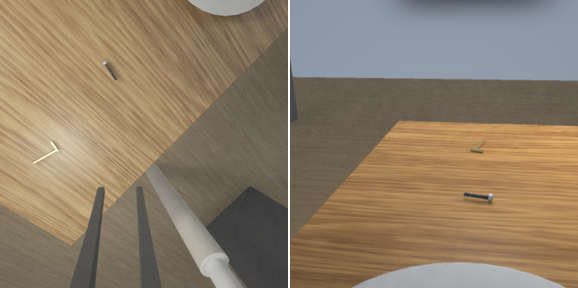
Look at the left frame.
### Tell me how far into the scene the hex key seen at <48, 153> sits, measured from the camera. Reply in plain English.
Close to 13.1 inches.

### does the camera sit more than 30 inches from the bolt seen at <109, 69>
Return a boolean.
false

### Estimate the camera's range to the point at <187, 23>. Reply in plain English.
Estimated at 13.3 inches.

